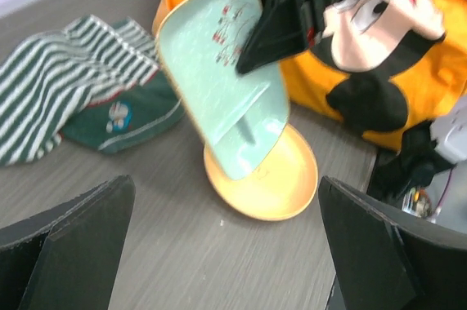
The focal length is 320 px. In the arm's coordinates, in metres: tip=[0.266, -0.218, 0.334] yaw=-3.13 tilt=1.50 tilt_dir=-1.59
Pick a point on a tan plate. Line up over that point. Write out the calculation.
Tan plate: at (278, 190)
Where the gripper would land: (157, 298)
Offset right in the picture ≈ 0.177 m
Offset up in the picture ≈ 0.170 m
Picture right, in the arm's axes = (cos(yaw), sin(yaw)) = (cos(-3.13), sin(-3.13)) = (-1.000, -0.012)
Picture up, in the arm's axes = (-sin(yaw), cos(yaw)) = (0.012, -1.000)
Move = offset right × picture right + offset up × picture up = 0.177 × (-1.000, -0.012) + 0.170 × (0.012, -1.000) = (-0.175, -0.172) m
Target = tip + move = (0.266, -0.218) + (-0.175, -0.172) = (0.091, -0.390) m
Distance to move = √((-0.175)² + (-0.172)²) = 0.245 m
Lined up to begin with (within 0.02 m)? 0.245 ≥ 0.02, so no
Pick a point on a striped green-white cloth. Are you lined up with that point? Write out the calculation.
Striped green-white cloth: at (60, 72)
Where the gripper would land: (157, 298)
Offset right in the picture ≈ -0.173 m
Offset up in the picture ≈ 0.266 m
Picture right, in the arm's axes = (cos(yaw), sin(yaw)) = (cos(-3.13), sin(-3.13)) = (-1.000, -0.012)
Picture up, in the arm's axes = (-sin(yaw), cos(yaw)) = (0.012, -1.000)
Move = offset right × picture right + offset up × picture up = -0.173 × (-1.000, -0.012) + 0.266 × (0.012, -1.000) = (0.176, -0.264) m
Target = tip + move = (0.266, -0.218) + (0.176, -0.264) = (0.442, -0.482) m
Distance to move = √(0.176² + (-0.264)²) = 0.317 m
Lined up (within 0.02 m)? 0.317 ≥ 0.02, so no
